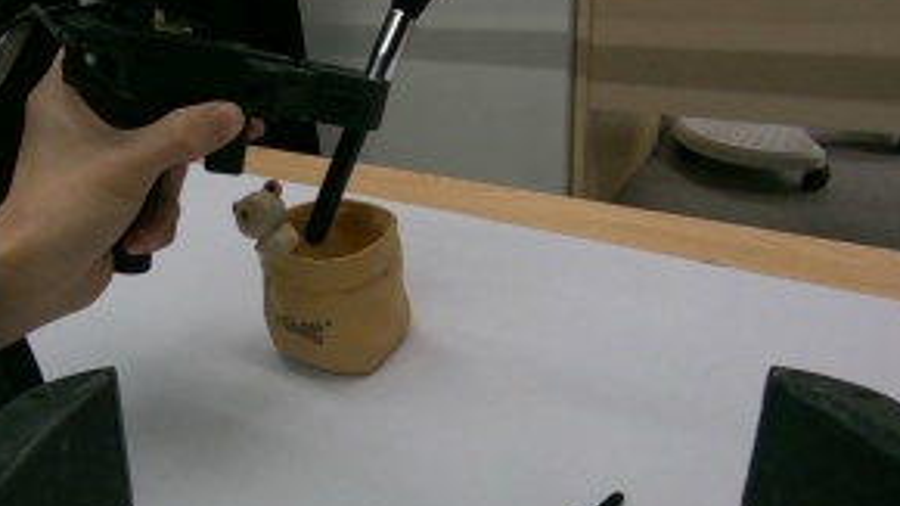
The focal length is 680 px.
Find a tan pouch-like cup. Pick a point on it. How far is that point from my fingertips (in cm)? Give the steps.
Where the fingertips would meet: at (427, 389), depth ≈ 11.2 cm
Tan pouch-like cup: at (336, 296), depth ≈ 35.0 cm
Ahead = object depth − fingertip depth = 35.0 − 11.2 = 23.8 cm
Right of the fingertips ≈ -2.8 cm
Down from the fingertips ≈ -3.4 cm
Distance = √(ahead² + right² + down²) = √(23.8² + (-2.8)² + (-3.4)²) = 24.2 cm
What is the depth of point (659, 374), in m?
0.352
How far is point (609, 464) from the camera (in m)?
0.309
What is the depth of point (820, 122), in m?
1.272
